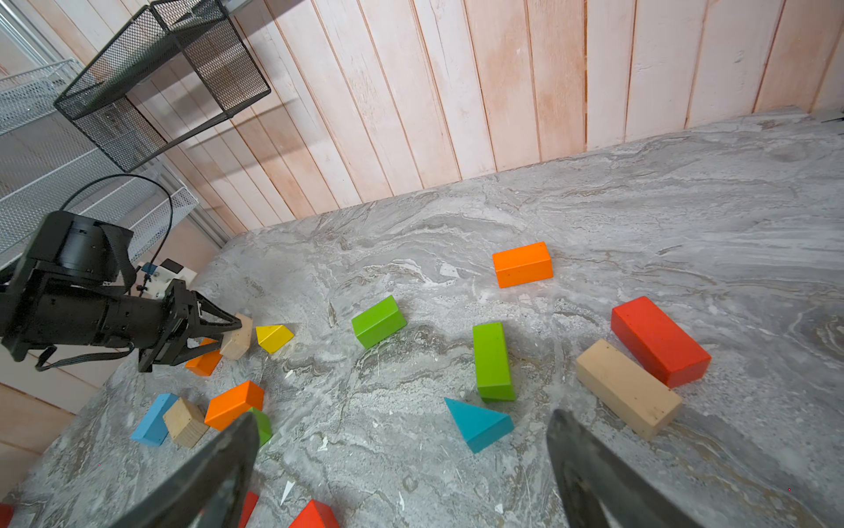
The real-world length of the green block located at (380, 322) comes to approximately 5.9 cm.
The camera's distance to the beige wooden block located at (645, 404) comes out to 20.3 cm.
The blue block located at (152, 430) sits 40.4 cm from the camera.
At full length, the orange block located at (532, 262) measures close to 5.9 cm.
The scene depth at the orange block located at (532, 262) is 32.6 cm.
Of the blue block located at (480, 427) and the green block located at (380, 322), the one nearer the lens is the blue block.
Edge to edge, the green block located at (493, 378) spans 2.9 cm.
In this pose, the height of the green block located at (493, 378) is 3.1 cm.
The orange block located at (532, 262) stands 3.0 cm high.
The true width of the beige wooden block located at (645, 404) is 3.7 cm.
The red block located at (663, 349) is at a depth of 22.1 cm.
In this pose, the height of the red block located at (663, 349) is 3.1 cm.
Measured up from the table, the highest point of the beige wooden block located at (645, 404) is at 3.1 cm.
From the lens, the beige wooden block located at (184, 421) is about 38.3 cm away.
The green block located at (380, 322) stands 3.1 cm high.
